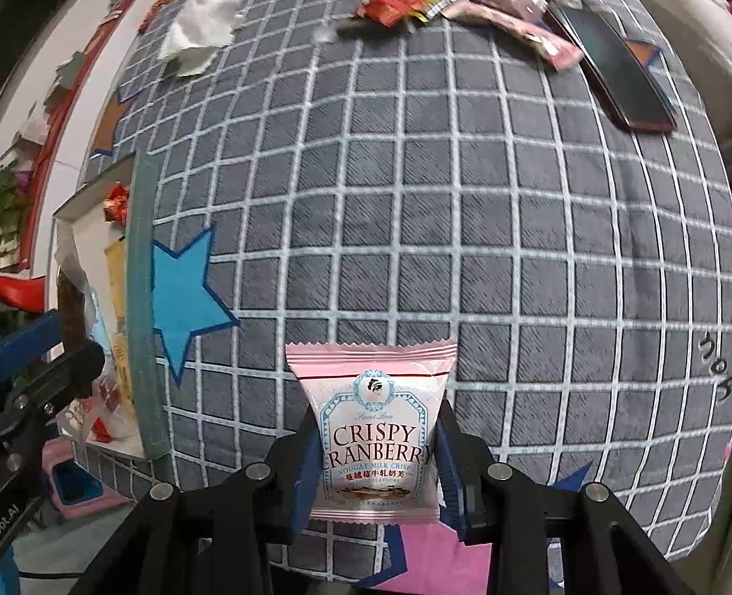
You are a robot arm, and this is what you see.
viewer distance to the point at column 302, row 480: 7.9 centimeters
viewer distance to the point at column 379, row 123: 22.6 centimeters
viewer distance to the point at column 343, row 554: 20.2 centimeters
